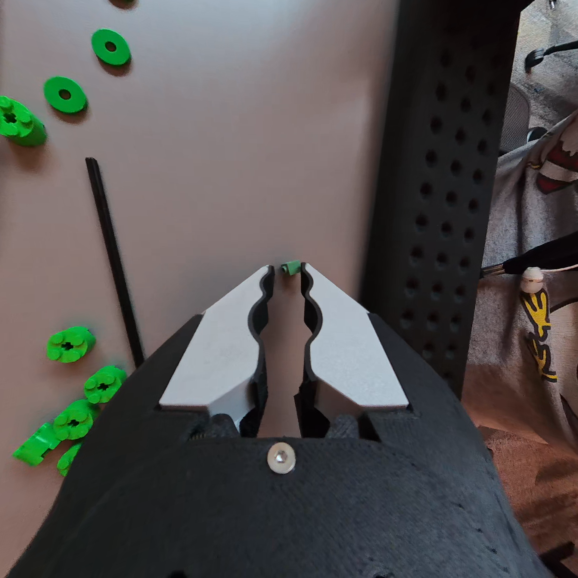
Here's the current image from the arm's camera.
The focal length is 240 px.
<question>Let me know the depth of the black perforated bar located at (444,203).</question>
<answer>Around 17.0 cm</answer>
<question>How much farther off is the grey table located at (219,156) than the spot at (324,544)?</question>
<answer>Around 10.2 cm</answer>
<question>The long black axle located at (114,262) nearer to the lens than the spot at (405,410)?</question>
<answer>No</answer>
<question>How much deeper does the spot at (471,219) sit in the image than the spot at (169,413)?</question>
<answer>Around 11.7 cm</answer>
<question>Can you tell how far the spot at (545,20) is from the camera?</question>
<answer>Around 120.4 cm</answer>
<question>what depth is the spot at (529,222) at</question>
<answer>Around 21.1 cm</answer>
